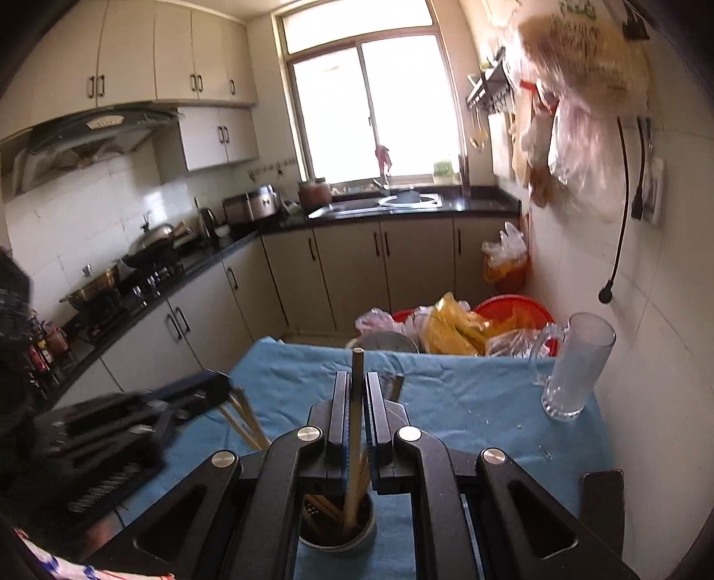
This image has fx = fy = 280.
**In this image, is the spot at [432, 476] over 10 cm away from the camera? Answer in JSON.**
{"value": false}

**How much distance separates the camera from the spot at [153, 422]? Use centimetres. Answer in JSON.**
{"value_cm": 8.5}

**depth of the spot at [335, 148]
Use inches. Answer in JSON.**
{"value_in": 69.0}

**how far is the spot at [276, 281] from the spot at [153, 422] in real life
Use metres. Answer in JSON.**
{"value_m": 1.685}

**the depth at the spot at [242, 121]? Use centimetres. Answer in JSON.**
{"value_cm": 155.0}

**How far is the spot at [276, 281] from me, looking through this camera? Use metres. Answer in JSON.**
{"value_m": 1.706}

